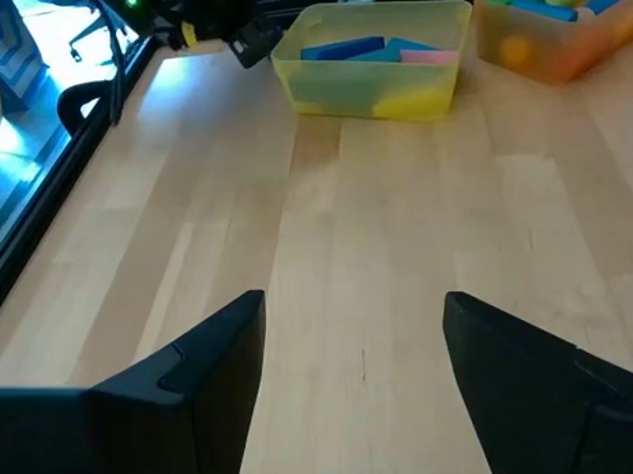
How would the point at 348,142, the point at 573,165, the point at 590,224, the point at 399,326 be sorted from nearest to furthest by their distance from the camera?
the point at 399,326, the point at 590,224, the point at 573,165, the point at 348,142

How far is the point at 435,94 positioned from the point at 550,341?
14.63 inches

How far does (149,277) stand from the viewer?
36.5 cm

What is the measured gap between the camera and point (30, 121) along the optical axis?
239.1 centimetres

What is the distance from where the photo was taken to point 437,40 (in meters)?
0.489

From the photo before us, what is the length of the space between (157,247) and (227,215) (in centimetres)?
6.7

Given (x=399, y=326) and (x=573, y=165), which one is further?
(x=573, y=165)

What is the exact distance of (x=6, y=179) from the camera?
207.3 cm

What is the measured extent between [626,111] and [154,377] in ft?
1.571

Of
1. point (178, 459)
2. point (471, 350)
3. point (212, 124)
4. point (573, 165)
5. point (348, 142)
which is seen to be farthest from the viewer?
point (212, 124)

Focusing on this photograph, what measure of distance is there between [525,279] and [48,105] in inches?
112.63

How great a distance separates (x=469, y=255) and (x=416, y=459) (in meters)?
0.151

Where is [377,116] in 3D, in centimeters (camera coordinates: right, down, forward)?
(6.1, -12.3, 45.1)

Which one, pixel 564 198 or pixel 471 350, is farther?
pixel 564 198

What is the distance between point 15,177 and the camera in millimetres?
2063

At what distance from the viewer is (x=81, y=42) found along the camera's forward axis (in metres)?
2.856

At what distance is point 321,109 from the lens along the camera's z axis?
467 mm

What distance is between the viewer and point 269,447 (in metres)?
0.264

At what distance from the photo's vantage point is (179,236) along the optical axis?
0.391 metres

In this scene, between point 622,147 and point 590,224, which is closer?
point 590,224

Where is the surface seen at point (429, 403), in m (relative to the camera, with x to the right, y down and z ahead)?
(0.068, 0.101, 0.267)

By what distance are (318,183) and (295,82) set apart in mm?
118

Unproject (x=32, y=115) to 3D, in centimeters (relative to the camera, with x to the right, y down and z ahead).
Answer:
(-161.1, -69.1, 243.6)
